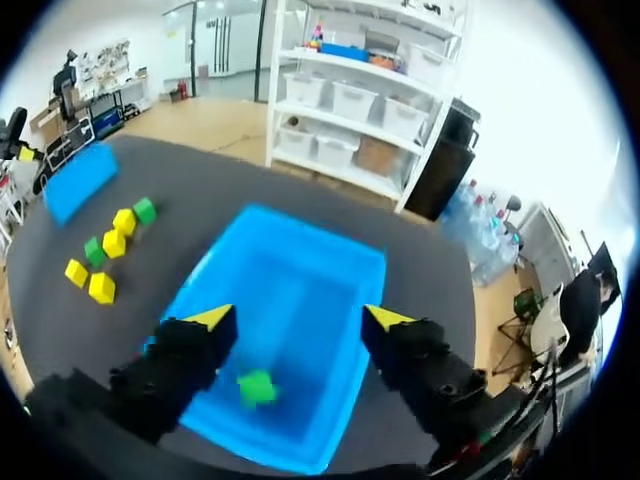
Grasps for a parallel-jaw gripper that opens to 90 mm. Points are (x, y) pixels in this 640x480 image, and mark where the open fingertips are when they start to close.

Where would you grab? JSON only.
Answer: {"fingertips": [[247, 365], [273, 409]]}

